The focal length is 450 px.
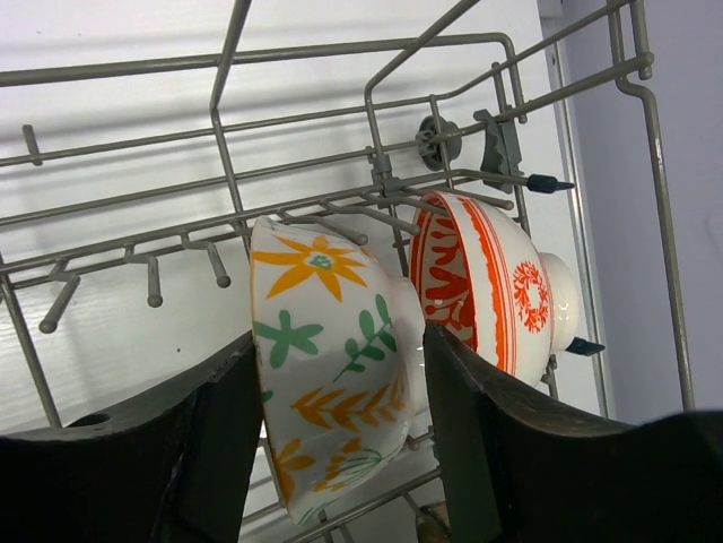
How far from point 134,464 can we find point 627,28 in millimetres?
453

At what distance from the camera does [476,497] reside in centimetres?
8.2

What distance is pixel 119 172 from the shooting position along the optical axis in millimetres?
241

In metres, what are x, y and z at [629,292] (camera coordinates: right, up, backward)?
(0.245, -0.016, -0.407)

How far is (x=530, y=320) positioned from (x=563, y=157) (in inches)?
11.74

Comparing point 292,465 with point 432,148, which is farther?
point 432,148

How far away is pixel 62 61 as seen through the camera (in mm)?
229

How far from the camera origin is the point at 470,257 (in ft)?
0.538

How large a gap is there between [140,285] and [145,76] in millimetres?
115

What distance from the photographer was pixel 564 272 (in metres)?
0.201

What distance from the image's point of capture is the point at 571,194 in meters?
0.413

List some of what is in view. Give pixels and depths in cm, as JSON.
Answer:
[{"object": "floral bowl", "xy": [328, 373], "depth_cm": 13.0}, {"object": "red-orange bowl", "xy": [487, 283], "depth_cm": 16.2}]

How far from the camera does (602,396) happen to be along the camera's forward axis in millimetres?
443

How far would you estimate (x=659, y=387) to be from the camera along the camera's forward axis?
40.2cm

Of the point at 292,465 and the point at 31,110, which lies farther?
the point at 31,110

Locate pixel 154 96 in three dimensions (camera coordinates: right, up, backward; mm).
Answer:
(-116, 99, -245)

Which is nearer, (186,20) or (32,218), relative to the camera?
(32,218)

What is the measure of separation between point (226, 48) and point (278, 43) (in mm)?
124
